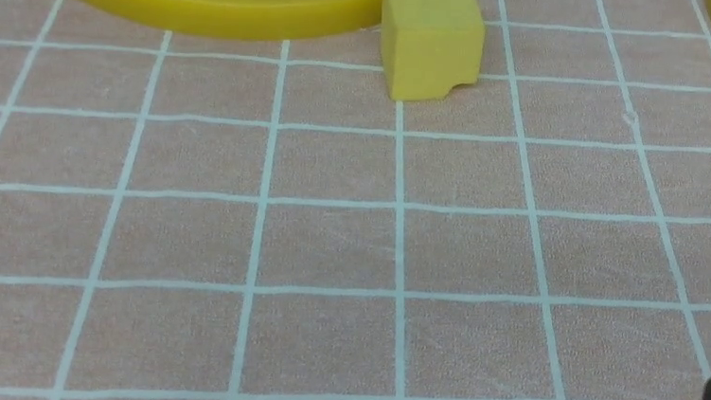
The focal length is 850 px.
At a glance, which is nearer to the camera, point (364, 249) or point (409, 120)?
point (364, 249)

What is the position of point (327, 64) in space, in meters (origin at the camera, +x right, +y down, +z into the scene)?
(-0.012, -0.056, 0.358)

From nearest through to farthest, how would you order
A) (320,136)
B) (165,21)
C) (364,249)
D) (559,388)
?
(559,388) < (364,249) < (320,136) < (165,21)

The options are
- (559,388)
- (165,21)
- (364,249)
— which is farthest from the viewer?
(165,21)

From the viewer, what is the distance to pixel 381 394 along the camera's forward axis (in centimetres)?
25.0

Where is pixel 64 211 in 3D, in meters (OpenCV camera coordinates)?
(-0.096, 0.004, 0.294)

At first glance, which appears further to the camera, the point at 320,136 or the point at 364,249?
the point at 320,136

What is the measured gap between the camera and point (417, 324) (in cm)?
26.8

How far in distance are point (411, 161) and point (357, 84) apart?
0.049 metres

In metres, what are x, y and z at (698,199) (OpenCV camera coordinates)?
(0.129, 0.000, 0.314)

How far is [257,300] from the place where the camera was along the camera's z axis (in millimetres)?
271

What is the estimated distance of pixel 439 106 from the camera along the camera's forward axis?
0.344 meters

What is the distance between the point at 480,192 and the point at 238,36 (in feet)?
0.416

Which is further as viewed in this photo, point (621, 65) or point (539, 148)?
point (621, 65)

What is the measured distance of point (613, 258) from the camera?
291 millimetres

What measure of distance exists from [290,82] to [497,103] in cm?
8.4

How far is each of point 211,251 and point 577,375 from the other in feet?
0.407

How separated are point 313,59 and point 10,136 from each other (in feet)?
0.389

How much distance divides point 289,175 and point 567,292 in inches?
4.22

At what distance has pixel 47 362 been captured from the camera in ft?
0.829

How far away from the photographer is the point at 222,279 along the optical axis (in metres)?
0.277

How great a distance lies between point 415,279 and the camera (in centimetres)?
28.0

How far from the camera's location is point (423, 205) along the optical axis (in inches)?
11.98
